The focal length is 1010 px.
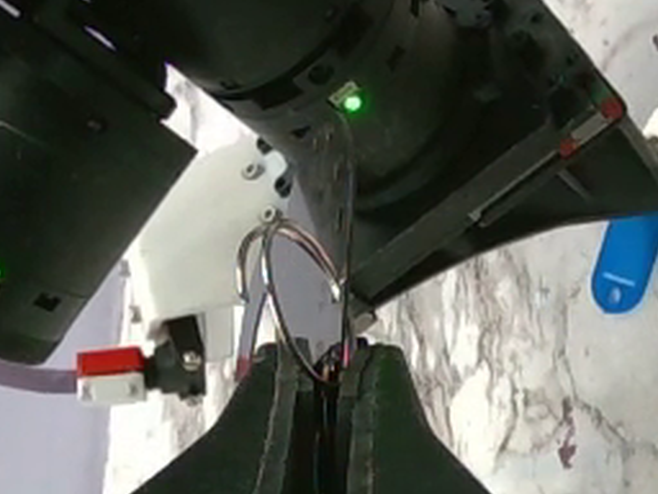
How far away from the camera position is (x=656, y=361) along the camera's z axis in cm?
32.9

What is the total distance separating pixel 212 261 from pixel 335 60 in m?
0.091

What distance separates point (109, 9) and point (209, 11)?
0.021m

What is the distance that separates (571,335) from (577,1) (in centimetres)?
13.8

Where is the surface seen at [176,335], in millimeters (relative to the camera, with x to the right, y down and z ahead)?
(-43, 25, 291)

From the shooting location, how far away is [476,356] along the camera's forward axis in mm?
412

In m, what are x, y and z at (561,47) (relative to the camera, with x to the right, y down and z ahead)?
(0.061, -0.052, 0.262)

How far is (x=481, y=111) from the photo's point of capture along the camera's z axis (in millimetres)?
257

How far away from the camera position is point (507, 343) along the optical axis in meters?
0.396

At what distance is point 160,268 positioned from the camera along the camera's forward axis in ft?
0.975

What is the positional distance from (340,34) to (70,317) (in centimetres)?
8.5

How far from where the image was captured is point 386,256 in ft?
0.858

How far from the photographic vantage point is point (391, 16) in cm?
23.0

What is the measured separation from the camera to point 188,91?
786 millimetres

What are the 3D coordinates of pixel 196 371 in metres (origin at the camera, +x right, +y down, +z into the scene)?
(-0.038, 0.036, 0.295)

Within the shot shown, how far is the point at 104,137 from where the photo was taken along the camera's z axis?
202 millimetres

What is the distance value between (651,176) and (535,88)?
6.9 cm
